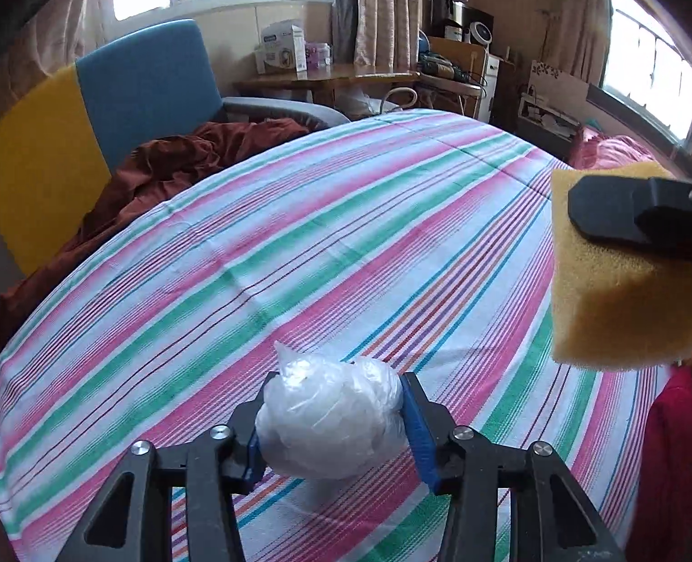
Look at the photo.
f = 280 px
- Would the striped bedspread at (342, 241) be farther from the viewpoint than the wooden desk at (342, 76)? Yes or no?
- No
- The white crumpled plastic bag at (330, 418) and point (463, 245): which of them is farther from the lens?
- Point (463, 245)
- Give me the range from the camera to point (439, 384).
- Around 0.129m
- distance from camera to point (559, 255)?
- Around 0.065m
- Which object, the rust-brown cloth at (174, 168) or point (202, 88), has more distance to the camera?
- Point (202, 88)
